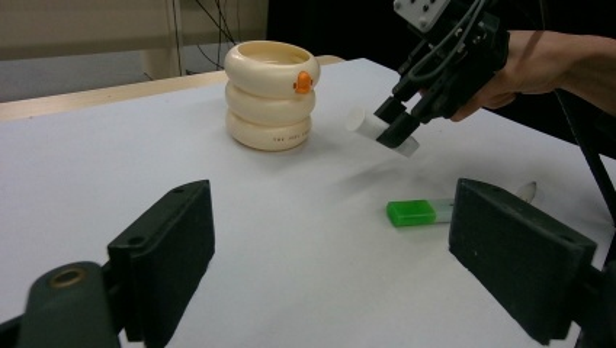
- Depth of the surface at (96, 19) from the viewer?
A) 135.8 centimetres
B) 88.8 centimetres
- A
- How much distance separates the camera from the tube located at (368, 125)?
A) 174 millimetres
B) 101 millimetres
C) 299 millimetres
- C
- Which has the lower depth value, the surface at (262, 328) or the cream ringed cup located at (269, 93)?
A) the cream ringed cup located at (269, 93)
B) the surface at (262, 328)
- B
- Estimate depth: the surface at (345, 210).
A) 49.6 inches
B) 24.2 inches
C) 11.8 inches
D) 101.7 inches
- C
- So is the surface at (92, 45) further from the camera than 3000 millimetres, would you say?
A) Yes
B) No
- B
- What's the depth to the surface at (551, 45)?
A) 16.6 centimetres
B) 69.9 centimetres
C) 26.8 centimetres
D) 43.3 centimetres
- C
